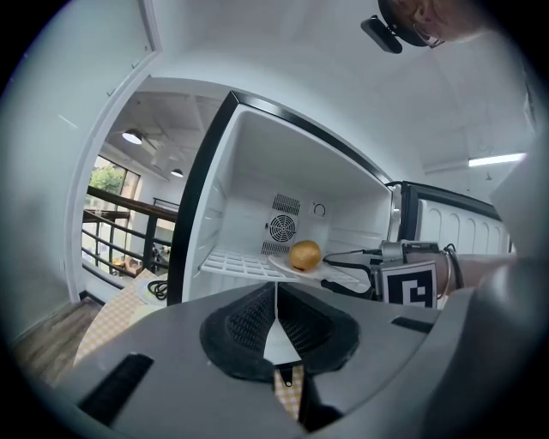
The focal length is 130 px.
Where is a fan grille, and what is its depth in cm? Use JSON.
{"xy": [281, 229], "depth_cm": 38.8}
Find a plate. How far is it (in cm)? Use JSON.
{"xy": [283, 265], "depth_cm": 26.6}
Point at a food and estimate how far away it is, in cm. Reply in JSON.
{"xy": [304, 255], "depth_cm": 25.7}
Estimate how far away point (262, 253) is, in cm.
37.1
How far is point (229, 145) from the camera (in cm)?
16.0
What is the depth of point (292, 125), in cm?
17.3
